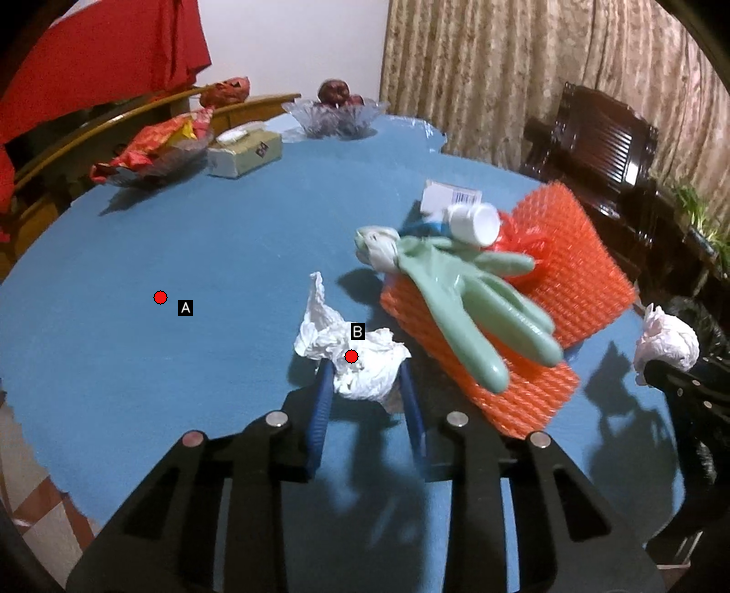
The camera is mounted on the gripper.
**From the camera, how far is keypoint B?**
0.128 m

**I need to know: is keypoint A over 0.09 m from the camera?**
yes

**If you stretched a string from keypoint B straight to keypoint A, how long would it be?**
0.208 m

